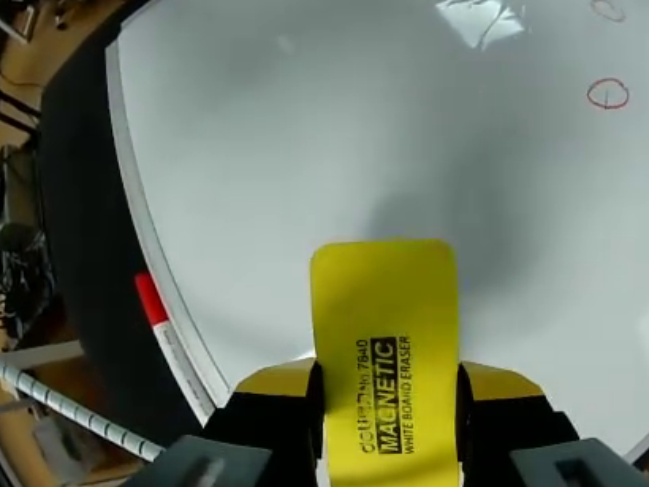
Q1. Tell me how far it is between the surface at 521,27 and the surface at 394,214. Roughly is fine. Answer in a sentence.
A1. In the real scene, the surface at 521,27 and the surface at 394,214 are separated by 0.18 meters, point to point.

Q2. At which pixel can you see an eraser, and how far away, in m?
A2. 385,310, 0.10 meters

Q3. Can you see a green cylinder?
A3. No.

